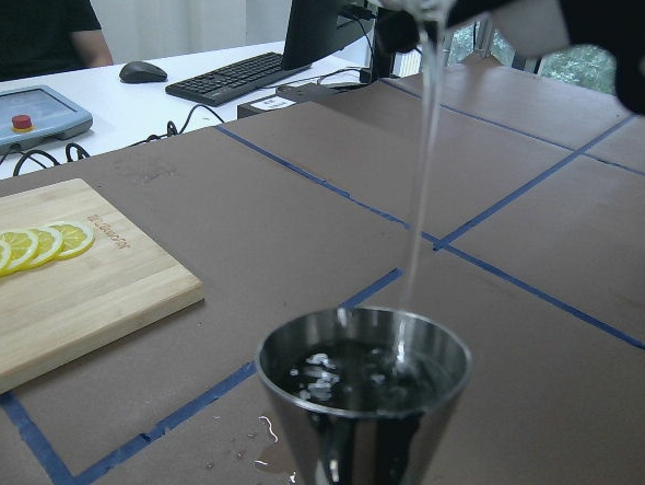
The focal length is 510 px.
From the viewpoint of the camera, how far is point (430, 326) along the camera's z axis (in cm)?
12.9

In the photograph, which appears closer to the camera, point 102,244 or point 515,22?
point 515,22

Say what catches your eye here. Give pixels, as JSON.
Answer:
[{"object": "jigger", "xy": [364, 407]}]

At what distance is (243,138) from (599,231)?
0.47m

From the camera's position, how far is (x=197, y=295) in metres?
0.42

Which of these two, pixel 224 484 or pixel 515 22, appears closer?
pixel 515 22

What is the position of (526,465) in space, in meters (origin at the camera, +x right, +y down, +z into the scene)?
(0.131, 0.143, 0.323)

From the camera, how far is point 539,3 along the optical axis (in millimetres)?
93

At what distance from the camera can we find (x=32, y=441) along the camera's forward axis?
30.7cm

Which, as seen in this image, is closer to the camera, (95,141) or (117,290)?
(117,290)

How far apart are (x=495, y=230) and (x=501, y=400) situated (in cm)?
25.0

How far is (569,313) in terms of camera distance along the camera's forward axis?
0.46 meters

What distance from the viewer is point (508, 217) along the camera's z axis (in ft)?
1.97

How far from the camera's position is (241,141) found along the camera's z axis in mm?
717

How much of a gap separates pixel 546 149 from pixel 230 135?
0.48 meters

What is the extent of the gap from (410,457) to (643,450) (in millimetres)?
321

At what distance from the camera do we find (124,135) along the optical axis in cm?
94.8

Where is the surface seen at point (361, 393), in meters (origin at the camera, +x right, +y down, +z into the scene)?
(0.011, 0.041, 0.138)
